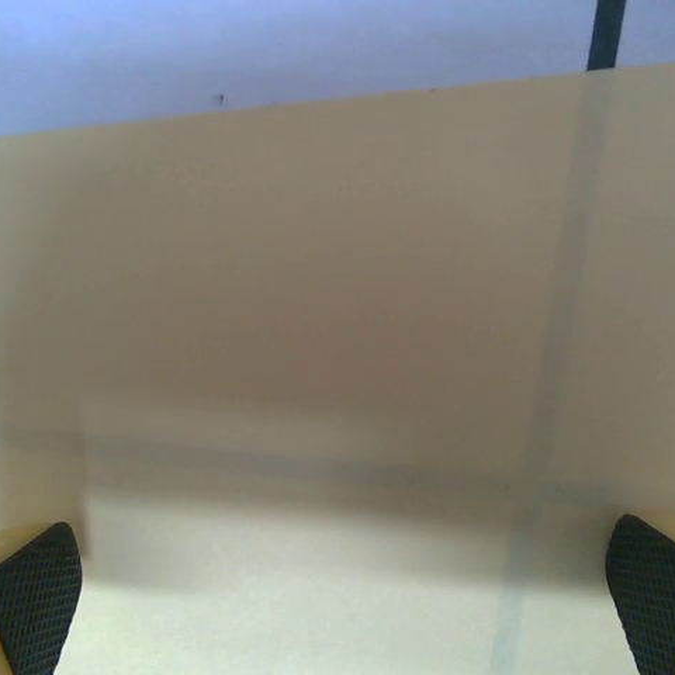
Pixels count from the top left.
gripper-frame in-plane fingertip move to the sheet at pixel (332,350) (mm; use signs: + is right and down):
[-2, -31]
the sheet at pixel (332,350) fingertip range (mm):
33
